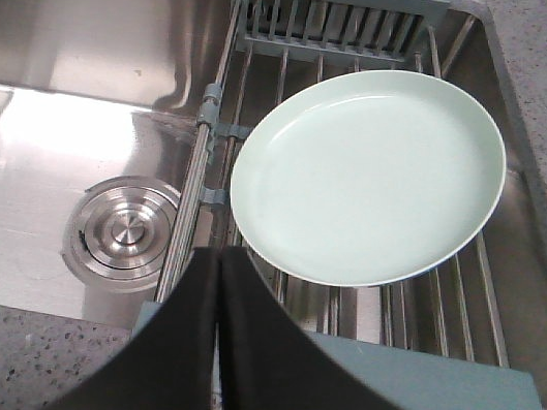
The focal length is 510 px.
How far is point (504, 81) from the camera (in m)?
0.401
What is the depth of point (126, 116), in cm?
62.6
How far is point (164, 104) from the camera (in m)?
0.620
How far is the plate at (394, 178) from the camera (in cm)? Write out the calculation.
Actual size ≈ 18.1 cm
Opposite edges: (232, 178), (504, 178)
Apparent size = 504 − 232 = 272 px
Distance = focal length × actual size ÷ apparent size = 510 × 18.1 ÷ 272 = 33.9 cm
